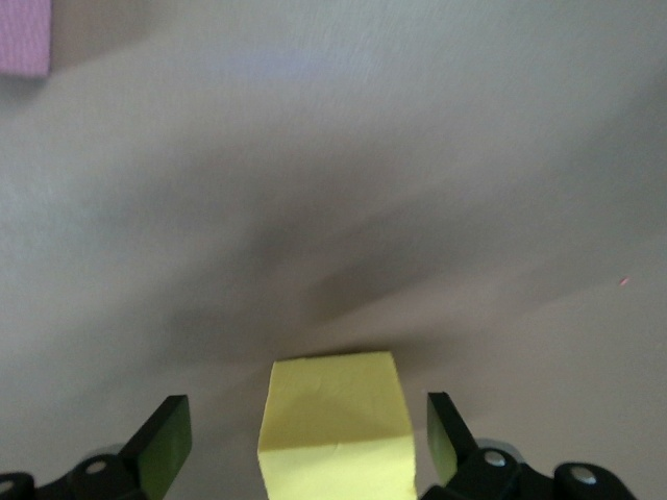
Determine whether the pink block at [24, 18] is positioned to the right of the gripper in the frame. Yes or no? No
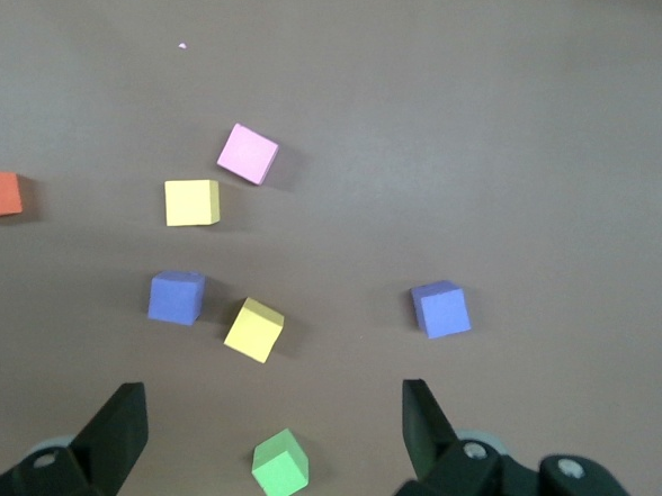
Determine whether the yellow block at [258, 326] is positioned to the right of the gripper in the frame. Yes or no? No
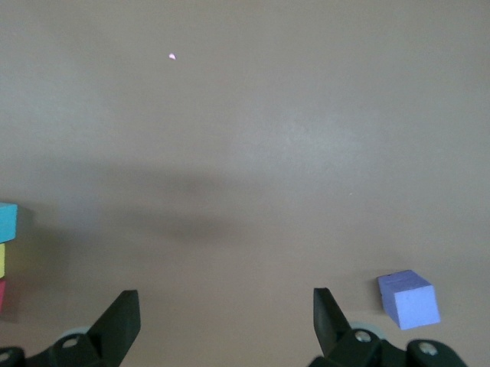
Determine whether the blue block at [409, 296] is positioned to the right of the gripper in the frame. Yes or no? Yes
